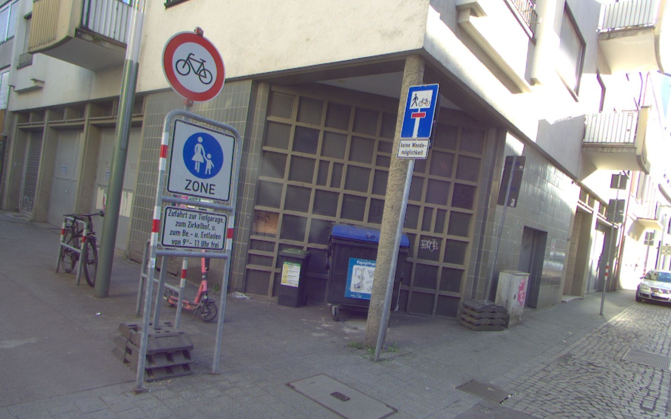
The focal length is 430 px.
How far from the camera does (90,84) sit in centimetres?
1224

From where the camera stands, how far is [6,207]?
17.2m

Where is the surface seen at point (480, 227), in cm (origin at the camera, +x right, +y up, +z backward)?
(268, -33, -775)

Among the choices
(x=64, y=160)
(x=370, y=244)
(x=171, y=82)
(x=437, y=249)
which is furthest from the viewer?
(x=64, y=160)

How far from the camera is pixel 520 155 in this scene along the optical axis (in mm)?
8322

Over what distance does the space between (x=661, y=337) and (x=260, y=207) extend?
9.27m

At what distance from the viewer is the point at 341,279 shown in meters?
6.48

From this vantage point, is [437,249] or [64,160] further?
[64,160]

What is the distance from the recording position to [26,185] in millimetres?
17479

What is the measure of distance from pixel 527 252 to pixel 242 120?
7.54 metres

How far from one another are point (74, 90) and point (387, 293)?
1200 centimetres

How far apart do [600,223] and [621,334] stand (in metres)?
10.5

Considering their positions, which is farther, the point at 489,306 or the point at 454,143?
the point at 454,143

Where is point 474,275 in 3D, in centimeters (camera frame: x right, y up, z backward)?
(257, -118, -771)

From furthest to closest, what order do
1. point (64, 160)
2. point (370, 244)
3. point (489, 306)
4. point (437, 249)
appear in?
1. point (64, 160)
2. point (437, 249)
3. point (489, 306)
4. point (370, 244)

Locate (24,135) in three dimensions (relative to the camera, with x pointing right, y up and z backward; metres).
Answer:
(-11.94, 2.72, -17.34)

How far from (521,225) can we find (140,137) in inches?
343

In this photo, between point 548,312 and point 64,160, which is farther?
point 64,160

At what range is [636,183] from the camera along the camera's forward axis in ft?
72.4

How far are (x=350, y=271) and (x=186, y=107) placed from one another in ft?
16.1

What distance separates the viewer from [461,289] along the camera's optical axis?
7814 mm

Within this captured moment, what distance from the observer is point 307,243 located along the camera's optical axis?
7.58 meters

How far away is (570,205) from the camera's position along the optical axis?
11803 millimetres
